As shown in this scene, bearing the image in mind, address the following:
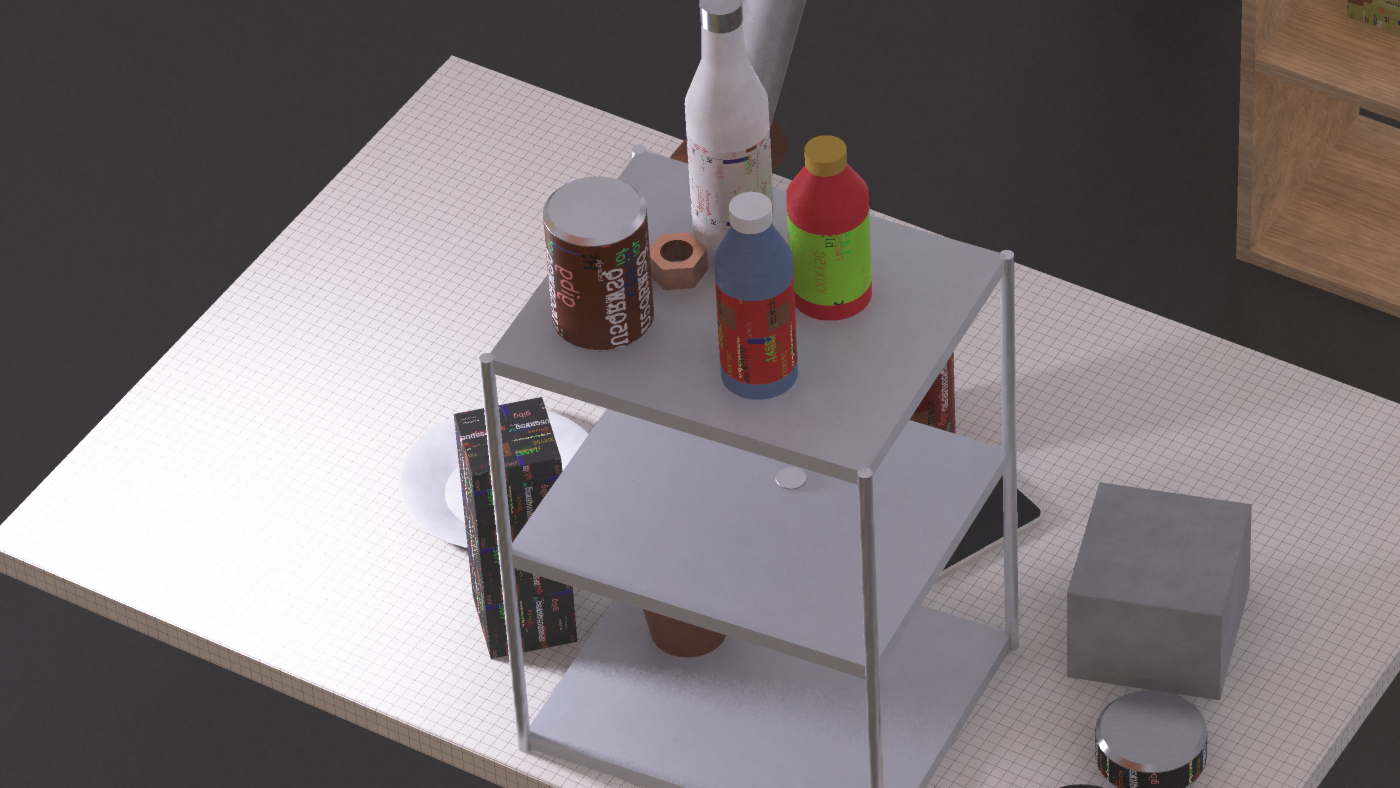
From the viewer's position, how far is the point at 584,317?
411.9 cm

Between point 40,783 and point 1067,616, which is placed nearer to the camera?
point 1067,616

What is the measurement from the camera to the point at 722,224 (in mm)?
4170

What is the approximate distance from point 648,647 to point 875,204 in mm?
1645

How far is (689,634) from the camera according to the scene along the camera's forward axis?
444.6cm

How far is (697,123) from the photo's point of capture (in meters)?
4.113

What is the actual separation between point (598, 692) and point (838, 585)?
28.9 cm

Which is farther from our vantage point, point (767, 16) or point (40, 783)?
point (40, 783)

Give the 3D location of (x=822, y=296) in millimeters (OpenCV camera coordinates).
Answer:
(88, -70, 4141)

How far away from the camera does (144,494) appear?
4651mm

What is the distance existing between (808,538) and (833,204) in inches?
12.13

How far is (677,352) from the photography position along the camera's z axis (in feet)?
13.583

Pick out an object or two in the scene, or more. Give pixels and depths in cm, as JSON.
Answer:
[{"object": "can", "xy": [598, 263], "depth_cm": 408.0}, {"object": "bottle", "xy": [725, 125], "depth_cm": 410.4}]

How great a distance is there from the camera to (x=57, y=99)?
6.247m

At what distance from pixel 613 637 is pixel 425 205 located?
21.95 inches

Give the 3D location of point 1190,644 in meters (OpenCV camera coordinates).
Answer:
(0.375, 0.191, 4.395)

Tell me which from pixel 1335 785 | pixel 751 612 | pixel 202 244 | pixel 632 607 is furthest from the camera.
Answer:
pixel 202 244

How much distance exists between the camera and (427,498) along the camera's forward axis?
15.146ft
